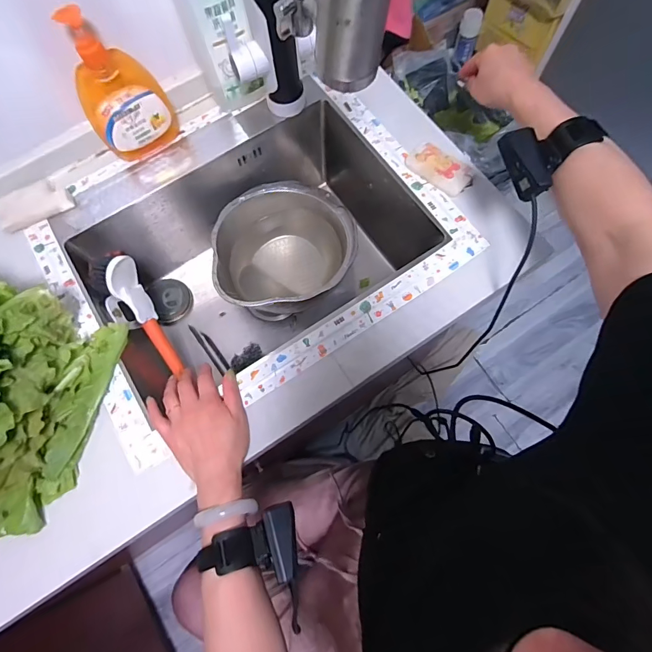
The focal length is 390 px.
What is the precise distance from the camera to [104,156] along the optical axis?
60.6cm

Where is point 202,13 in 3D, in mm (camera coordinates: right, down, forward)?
(-151, -384, 481)

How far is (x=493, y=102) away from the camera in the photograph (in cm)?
47.2

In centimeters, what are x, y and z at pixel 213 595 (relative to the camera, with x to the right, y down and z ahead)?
(-10.0, 24.0, 34.8)

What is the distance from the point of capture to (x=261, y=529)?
40.1 cm

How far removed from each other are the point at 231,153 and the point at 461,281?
1.319 ft

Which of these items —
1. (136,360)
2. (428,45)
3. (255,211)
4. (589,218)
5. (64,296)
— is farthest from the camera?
(428,45)

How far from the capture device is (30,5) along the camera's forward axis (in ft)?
1.50

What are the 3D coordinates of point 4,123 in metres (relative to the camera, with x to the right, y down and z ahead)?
(-0.426, -0.269, 0.518)

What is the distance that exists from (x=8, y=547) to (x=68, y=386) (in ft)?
1.07

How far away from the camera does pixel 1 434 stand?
0.39 m

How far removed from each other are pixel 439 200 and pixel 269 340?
1.206 ft

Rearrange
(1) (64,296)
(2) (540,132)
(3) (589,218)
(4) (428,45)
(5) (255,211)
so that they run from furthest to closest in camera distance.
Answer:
(4) (428,45), (5) (255,211), (1) (64,296), (2) (540,132), (3) (589,218)

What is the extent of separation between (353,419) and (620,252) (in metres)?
0.94

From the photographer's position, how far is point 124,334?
1.685ft

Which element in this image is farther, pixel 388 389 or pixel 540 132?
pixel 388 389

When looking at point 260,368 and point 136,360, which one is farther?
point 136,360

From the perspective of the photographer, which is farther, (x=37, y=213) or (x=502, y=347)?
(x=502, y=347)

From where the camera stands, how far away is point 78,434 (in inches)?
17.94

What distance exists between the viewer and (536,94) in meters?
0.42

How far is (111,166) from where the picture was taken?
0.59 meters

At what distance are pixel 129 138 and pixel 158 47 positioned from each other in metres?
0.13

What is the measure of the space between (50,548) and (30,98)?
0.67 meters
